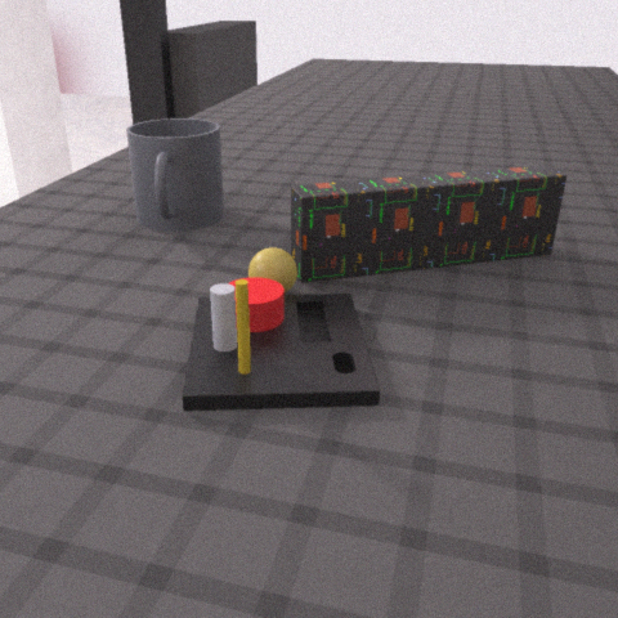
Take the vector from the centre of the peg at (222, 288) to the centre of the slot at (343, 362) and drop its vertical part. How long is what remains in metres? 0.076
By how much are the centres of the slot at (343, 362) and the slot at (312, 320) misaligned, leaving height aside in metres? 0.056
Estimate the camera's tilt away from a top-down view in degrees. 63
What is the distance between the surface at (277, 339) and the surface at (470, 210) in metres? 0.214
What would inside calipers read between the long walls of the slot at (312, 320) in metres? 0.019
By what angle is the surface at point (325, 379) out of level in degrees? 0
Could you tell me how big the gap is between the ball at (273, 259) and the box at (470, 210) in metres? 0.011
